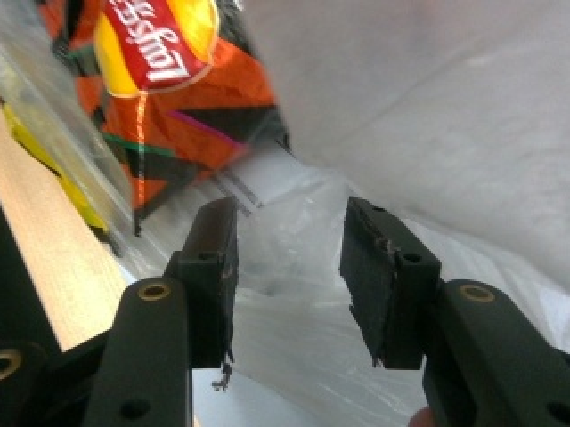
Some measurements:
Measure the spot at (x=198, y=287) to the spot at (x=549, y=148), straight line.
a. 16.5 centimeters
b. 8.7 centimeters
a
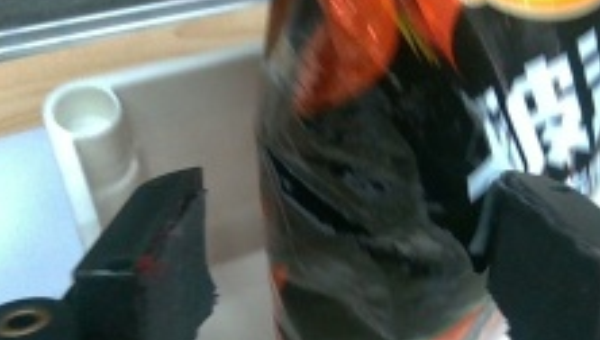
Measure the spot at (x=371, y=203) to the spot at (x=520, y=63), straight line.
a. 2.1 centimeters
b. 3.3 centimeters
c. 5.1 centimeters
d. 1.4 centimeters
b
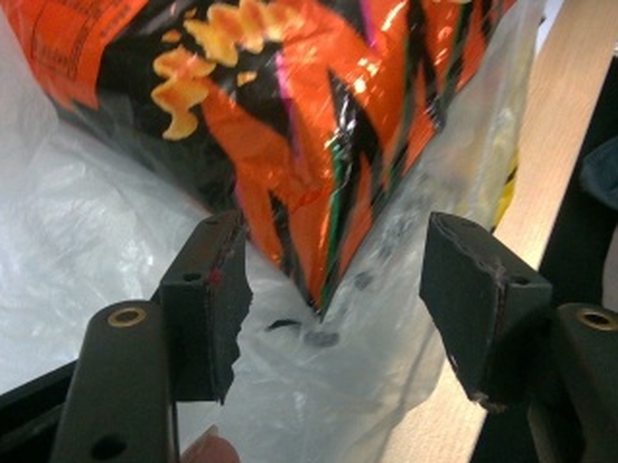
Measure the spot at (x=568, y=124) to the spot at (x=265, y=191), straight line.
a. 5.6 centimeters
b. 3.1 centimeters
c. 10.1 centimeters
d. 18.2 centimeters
d
